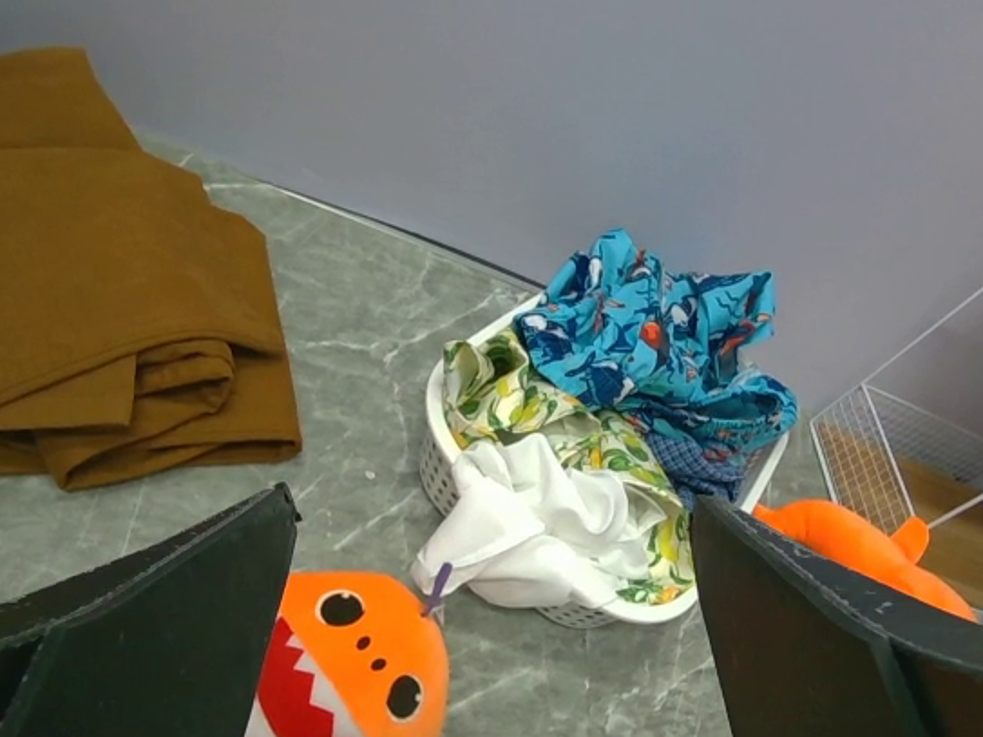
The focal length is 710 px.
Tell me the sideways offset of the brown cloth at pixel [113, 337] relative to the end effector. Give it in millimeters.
229 millimeters left.
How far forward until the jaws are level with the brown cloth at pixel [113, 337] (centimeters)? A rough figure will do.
21 centimeters.
